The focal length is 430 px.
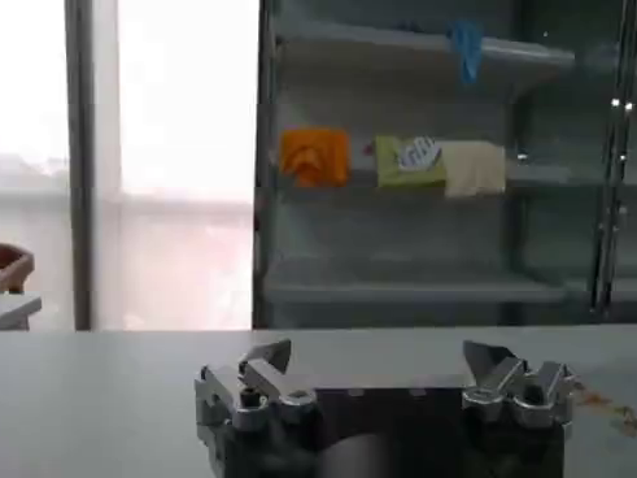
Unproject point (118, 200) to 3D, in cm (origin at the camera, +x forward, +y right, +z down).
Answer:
(173.4, -78.0, -15.1)

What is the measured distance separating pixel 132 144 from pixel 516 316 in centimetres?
162.0

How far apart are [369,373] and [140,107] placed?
5.133 ft

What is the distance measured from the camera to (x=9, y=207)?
1.716 metres

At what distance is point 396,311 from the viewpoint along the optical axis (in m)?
1.559

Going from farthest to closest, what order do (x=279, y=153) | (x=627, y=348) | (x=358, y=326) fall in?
(x=358, y=326) → (x=279, y=153) → (x=627, y=348)

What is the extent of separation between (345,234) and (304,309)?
0.309 meters

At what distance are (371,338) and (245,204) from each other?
122.0cm

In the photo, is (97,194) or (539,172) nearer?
(539,172)

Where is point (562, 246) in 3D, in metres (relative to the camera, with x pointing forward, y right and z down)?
(1.308, 0.779, 0.022)

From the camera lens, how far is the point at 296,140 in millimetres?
1129

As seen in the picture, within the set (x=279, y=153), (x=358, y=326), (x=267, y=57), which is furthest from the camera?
(x=358, y=326)

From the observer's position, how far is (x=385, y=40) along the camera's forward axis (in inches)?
46.52

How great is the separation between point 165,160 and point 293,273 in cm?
77.4

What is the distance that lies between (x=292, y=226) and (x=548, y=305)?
91.7cm

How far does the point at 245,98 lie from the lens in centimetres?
170.0

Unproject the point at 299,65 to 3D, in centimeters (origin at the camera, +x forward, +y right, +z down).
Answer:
(144.7, -6.3, -58.4)

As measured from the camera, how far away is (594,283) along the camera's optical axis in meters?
1.161

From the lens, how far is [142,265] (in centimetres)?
176.4

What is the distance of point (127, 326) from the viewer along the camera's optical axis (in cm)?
178.4

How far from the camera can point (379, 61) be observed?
52.48 inches

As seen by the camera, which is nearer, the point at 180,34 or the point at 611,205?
the point at 611,205

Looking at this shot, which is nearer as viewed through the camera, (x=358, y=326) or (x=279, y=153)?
(x=279, y=153)
